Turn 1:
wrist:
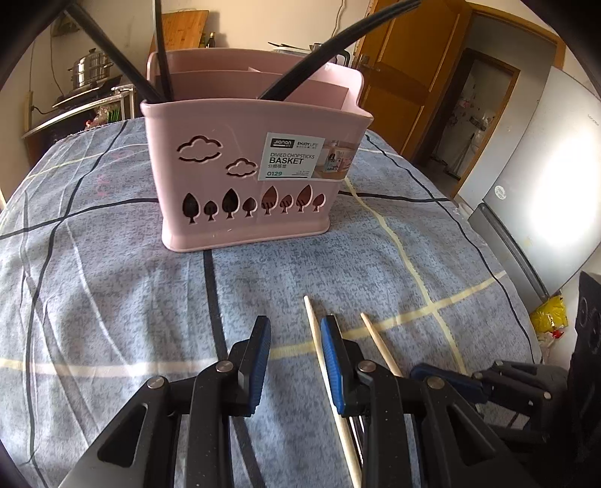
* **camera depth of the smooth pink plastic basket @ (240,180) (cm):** 13.7
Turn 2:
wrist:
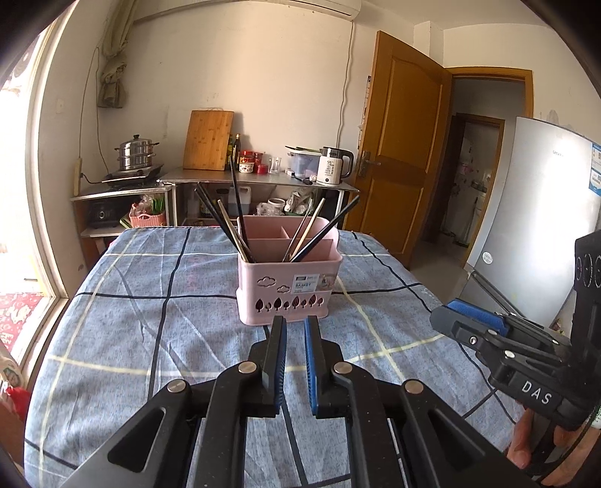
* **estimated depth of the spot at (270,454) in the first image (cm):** 8.9
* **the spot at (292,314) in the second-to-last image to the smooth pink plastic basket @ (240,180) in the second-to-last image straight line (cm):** 9.2
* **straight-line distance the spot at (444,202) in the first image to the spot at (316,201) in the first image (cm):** 27.2
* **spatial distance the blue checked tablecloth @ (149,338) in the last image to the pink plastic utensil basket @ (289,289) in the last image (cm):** 22.2
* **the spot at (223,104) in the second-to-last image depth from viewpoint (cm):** 9.2
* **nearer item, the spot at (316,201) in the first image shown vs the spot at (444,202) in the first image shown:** spot at (316,201) in the first image shown
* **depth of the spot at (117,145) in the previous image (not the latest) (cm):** 23.5
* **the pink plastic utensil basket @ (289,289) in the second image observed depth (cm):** 33.1
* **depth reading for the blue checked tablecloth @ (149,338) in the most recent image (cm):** 27.1
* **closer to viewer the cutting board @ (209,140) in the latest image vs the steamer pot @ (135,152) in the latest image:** steamer pot
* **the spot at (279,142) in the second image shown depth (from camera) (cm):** 152.9
